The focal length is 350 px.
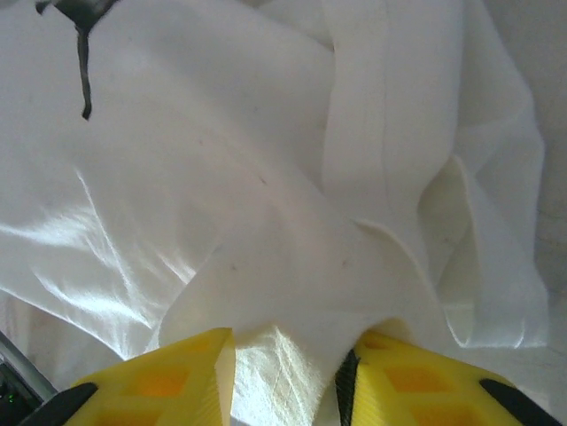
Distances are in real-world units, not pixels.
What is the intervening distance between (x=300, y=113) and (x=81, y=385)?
0.361 ft

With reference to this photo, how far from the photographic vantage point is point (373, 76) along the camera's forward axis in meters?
0.115

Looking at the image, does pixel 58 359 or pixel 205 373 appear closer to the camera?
pixel 205 373

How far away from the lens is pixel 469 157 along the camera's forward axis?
0.375ft

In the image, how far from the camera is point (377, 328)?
0.271 ft

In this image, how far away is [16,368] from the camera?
0.454 metres

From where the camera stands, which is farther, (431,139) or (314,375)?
(431,139)

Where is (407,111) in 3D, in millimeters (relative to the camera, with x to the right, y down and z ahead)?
(41, -33, 111)

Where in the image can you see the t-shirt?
(230, 177)

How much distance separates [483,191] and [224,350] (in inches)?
3.71

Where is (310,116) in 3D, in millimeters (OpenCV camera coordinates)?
(12, -37, 134)

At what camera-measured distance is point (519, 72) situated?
108mm

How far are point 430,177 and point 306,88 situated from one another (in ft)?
0.188

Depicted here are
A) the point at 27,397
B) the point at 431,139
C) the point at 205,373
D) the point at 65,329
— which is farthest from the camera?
the point at 27,397

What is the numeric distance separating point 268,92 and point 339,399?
11.1 centimetres

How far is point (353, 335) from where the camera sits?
0.080 metres

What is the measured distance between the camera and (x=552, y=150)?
0.347 ft

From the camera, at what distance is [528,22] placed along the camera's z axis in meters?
0.106
